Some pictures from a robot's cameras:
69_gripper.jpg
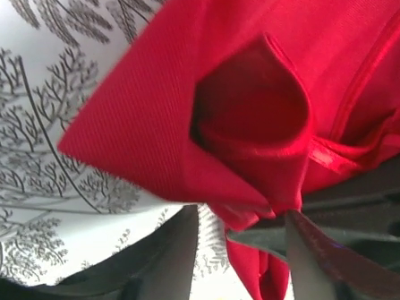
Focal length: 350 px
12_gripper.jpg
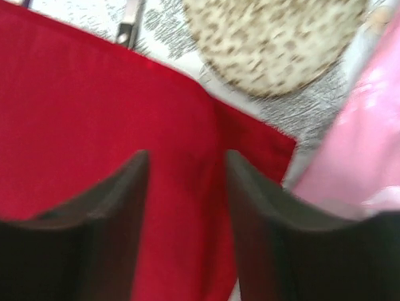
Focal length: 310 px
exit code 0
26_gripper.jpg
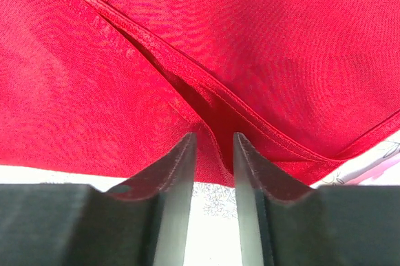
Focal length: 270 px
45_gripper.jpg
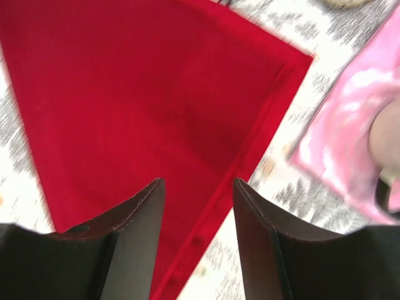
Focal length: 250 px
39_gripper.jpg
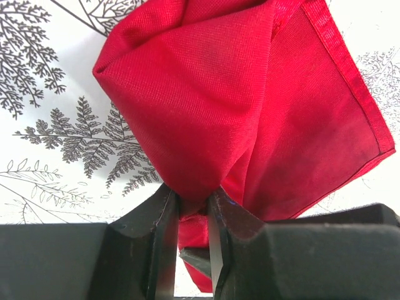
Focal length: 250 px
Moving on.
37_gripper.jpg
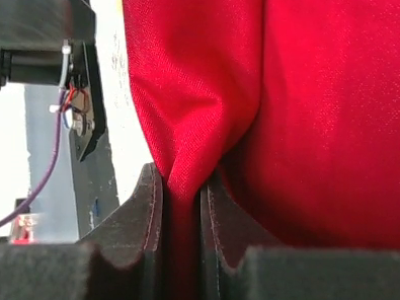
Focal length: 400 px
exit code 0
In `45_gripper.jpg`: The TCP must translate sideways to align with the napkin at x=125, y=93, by 83 mm to the left.
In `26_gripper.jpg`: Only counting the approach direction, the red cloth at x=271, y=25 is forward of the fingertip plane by 42 mm.
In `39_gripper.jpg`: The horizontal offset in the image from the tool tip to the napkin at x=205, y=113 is 6 mm to the right.
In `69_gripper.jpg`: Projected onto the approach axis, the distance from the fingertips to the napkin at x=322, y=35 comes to 38 mm.
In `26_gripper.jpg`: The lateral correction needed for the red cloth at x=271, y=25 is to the right.
